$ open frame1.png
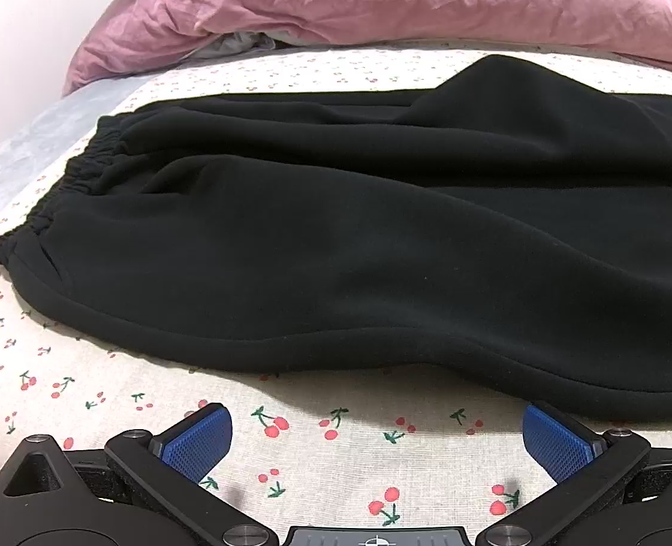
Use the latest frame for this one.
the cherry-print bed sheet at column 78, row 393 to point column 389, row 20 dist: 24.2 inches
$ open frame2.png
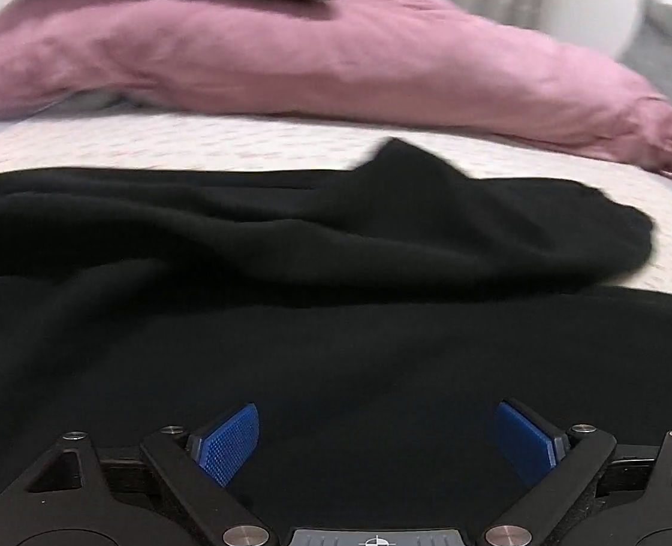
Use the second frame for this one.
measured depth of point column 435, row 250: 11.4 inches
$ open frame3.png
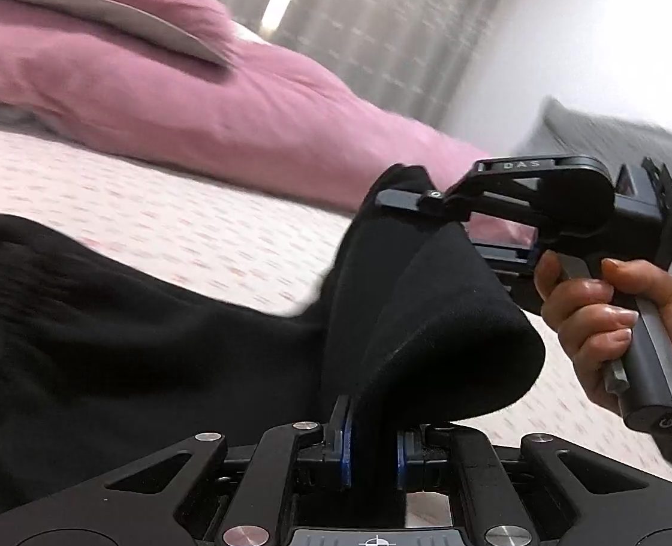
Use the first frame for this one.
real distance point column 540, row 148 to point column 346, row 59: 15.3 inches
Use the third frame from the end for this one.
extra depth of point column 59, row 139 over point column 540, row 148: 9.2 inches
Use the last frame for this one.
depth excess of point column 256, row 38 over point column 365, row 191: 10.2 inches
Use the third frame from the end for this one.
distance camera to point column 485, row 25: 22.2 inches
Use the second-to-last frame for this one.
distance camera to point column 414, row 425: 7.3 inches
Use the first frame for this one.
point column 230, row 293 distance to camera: 9.3 inches
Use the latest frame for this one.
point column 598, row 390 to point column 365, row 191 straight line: 25.8 inches
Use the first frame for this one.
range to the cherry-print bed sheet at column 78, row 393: 8.1 inches
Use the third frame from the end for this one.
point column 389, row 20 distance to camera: 22.9 inches
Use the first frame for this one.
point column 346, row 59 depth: 22.7 inches
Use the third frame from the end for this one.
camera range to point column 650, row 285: 7.3 inches
